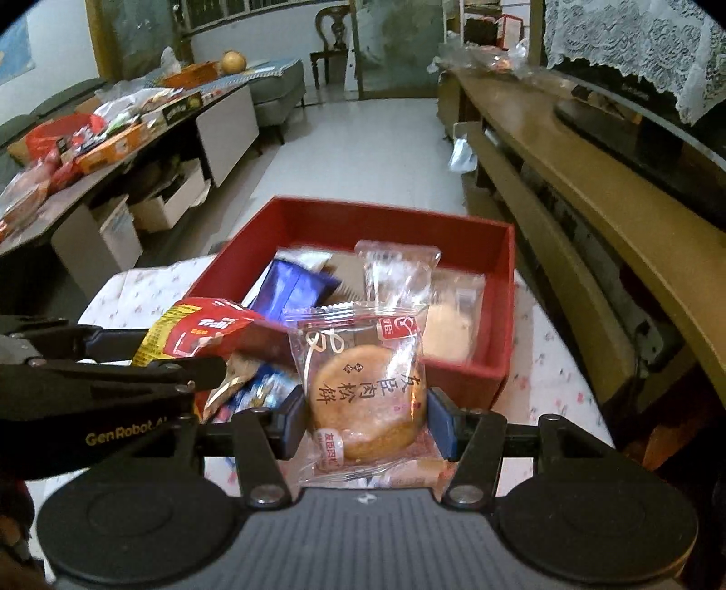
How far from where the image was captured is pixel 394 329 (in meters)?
0.141

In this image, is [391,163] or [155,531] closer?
[155,531]

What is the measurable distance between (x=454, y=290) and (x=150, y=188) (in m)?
0.945

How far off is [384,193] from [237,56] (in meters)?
1.268

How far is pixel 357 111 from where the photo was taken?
1.888 m

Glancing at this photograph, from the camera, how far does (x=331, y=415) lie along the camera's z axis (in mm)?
128

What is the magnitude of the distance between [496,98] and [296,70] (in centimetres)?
157.2

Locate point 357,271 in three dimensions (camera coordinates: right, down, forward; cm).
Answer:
(-1.0, -5.2, 38.7)

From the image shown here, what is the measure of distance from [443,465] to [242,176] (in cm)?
141.5

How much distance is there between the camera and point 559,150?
0.362m

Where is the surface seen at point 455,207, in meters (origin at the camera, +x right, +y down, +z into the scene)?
(0.278, -0.340, 0.989)

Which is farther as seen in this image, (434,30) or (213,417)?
(434,30)

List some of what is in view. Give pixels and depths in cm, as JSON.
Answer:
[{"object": "meat floss cake pack", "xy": [363, 386], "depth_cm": 13.1}]

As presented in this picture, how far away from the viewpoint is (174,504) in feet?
0.154

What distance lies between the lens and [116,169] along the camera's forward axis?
518mm

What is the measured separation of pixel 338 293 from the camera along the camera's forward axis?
1.198 feet

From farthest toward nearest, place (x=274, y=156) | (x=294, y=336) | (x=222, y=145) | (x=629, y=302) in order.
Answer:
(x=274, y=156) → (x=222, y=145) → (x=629, y=302) → (x=294, y=336)

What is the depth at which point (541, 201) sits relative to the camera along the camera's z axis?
0.451m
